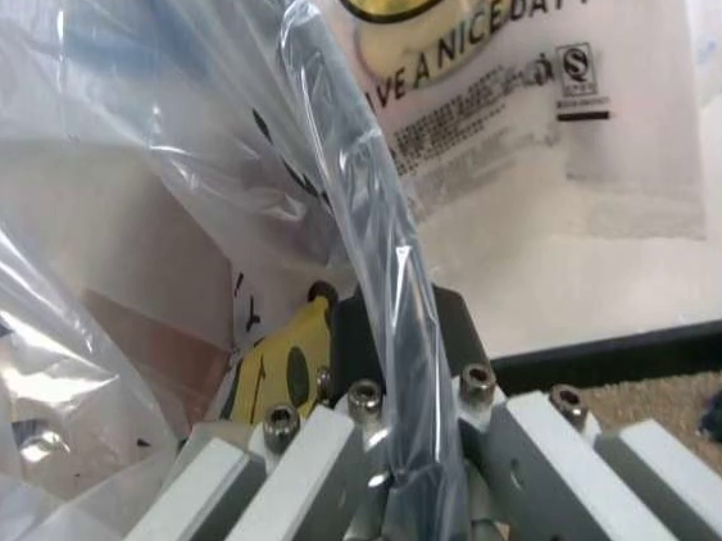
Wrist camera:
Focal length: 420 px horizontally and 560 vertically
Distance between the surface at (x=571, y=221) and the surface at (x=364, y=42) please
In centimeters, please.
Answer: 20.3 cm.
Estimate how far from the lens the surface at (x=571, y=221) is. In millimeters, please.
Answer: 355 mm.
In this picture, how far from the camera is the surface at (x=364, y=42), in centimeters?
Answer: 32.1 cm.
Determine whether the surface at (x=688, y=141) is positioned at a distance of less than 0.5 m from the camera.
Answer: Yes.
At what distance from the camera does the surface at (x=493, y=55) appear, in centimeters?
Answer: 31.2 cm.
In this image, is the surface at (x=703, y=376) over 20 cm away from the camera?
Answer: Yes.
